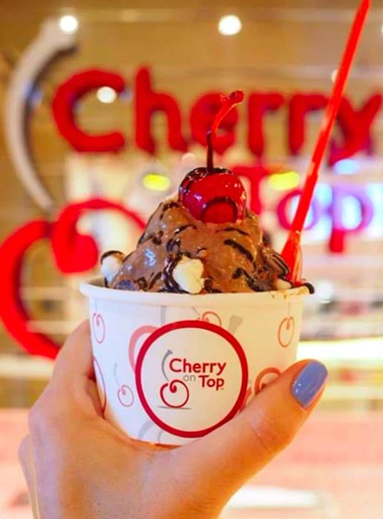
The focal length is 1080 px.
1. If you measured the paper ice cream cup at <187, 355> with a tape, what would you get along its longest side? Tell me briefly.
Maybe 0.087 m.
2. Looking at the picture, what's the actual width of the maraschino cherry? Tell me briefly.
About 0.025 m, judging by the image.
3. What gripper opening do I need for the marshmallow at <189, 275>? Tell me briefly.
roughly 0.012 m
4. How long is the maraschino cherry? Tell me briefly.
It measures roughly 0.055 m.
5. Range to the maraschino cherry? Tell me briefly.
0.464 m, roughly.
